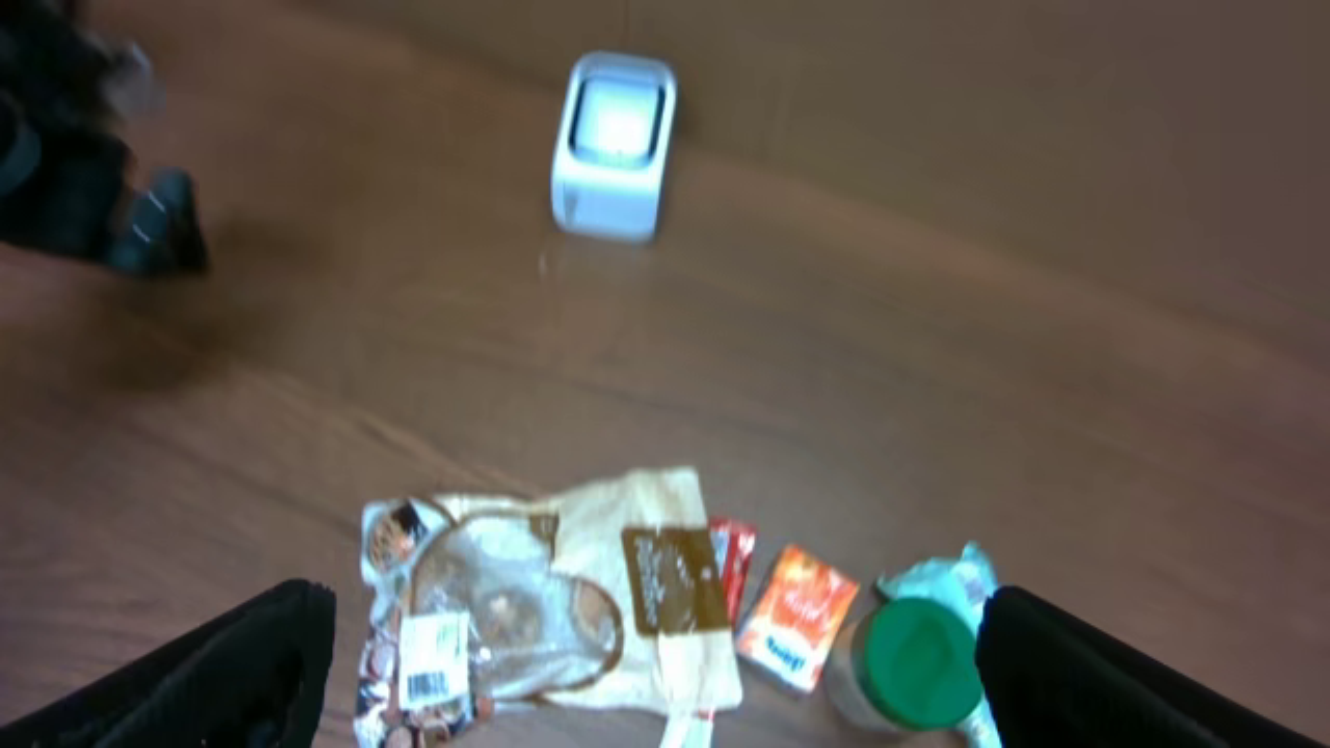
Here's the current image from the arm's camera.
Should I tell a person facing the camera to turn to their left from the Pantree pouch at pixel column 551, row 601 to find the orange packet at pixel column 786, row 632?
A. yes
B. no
A

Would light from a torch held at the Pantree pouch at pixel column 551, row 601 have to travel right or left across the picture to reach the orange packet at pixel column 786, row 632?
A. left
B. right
B

